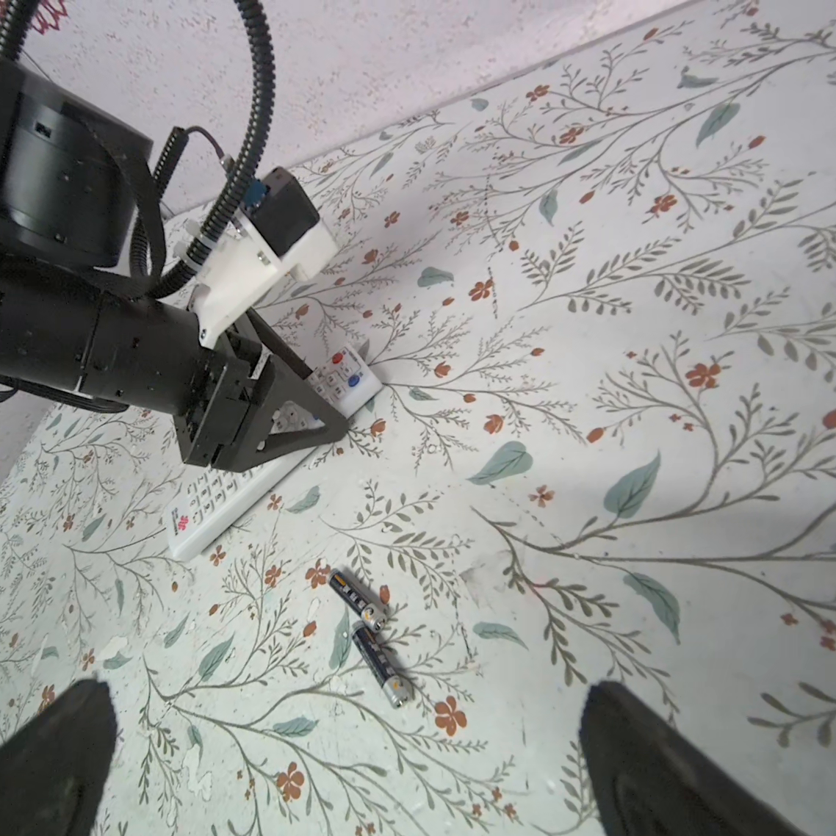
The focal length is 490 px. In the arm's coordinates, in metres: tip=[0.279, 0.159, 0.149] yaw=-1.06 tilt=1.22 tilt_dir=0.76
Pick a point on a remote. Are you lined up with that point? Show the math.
Remote: pixel (215, 494)
Going straight down, the gripper lands at: (550, 778)
Offset right in the picture: about -0.187 m
Offset up in the picture: about 0.170 m
Picture right, in the arm's axes = (cos(yaw), sin(yaw)) = (cos(-1.06), sin(-1.06)) = (0.489, -0.872)
Picture up, in the arm's axes = (-sin(yaw), cos(yaw)) = (0.872, 0.489)
Move = offset right * picture right + offset up * picture up = -0.187 * (0.489, -0.872) + 0.170 * (0.872, 0.489) = (0.057, 0.246) m
Target = tip + move = (0.279, 0.159) + (0.057, 0.246) = (0.336, 0.405) m
Distance to move = sqrt(0.057^2 + 0.246^2) = 0.253 m
Lined up (within 0.02 m)? 0.253 >= 0.02, so no
